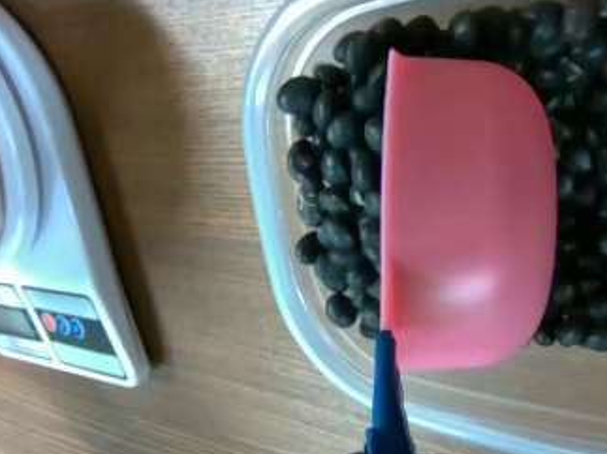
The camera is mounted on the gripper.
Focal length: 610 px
Q: The point at (183, 126) is how far from the camera?
A: 28.7 cm.
Q: Tell me how far into the scene the point at (564, 301) sits, measured from the camera.
A: 16.0 cm.
Q: Relative to the camera, is the point at (444, 430) nearer than the point at (249, 428)? Answer yes or no.
A: Yes.
Q: How far is it from the point at (19, 449) over to the point at (183, 126)?
A: 37.9 cm.
Q: Between the point at (213, 72) and the point at (249, 428), how far is it?
A: 18.6 cm.
Q: What is the Euclidean distance between the point at (444, 430) and the point at (564, 301)?
A: 4.9 cm.
Q: Depth to the point at (19, 449), please.
A: 53.2 cm.
Q: Can you tell how far the point at (79, 145) is from the camera?
A: 32.5 cm.
